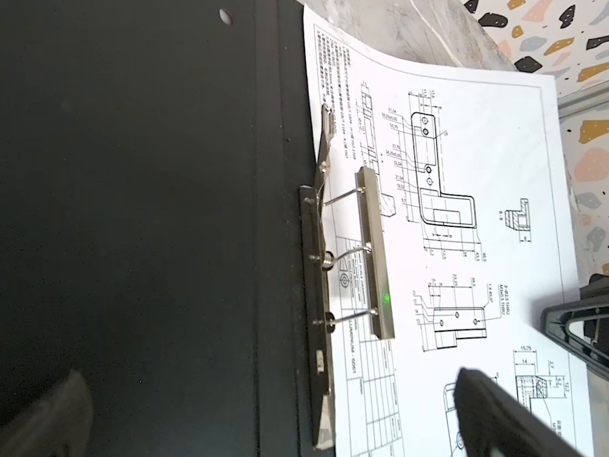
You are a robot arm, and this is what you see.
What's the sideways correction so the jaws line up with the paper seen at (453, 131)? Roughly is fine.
Estimate: 15 cm right.
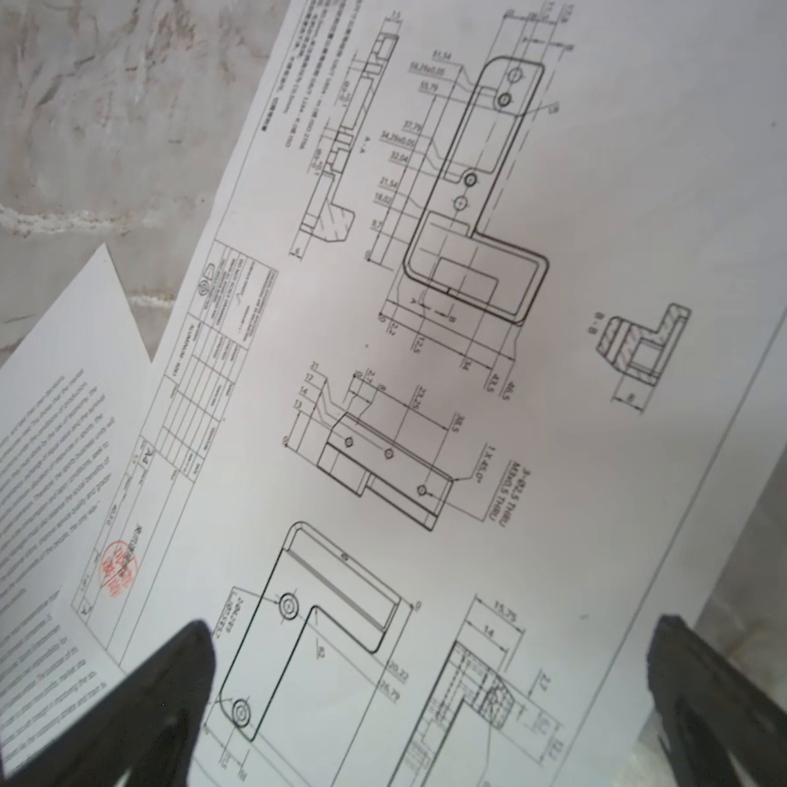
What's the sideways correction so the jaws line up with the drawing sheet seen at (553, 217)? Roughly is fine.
Estimate: 4 cm right.
